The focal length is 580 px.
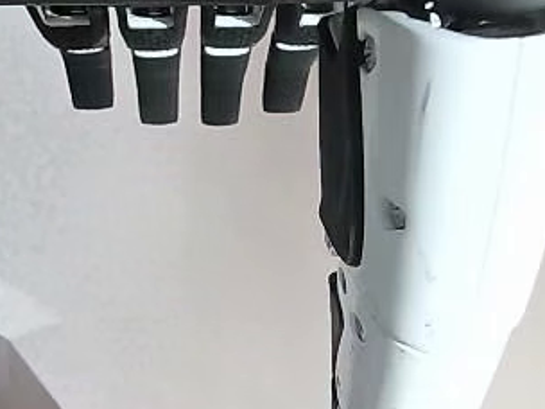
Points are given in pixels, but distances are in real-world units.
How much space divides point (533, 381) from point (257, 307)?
696 millimetres

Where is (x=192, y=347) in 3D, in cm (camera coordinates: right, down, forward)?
(-13.5, 23.6, 97.7)

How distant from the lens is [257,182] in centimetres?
104.6

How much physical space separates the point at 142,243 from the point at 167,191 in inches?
3.37

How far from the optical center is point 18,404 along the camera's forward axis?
0.52m

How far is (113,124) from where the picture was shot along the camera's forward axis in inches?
29.33

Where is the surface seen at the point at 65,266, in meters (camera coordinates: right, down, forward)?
(-0.266, 0.080, 0.727)

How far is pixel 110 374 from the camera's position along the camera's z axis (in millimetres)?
835

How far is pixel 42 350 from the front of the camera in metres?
0.72

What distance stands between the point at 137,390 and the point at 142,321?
10.7 cm

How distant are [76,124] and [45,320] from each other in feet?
0.82

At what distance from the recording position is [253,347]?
3.714ft

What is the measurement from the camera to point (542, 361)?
141.2cm

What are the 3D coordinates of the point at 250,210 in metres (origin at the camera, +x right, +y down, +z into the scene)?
(-0.042, 0.011, 1.042)

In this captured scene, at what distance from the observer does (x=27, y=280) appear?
2.246ft

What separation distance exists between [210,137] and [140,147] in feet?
0.50

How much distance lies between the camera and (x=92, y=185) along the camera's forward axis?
0.74m
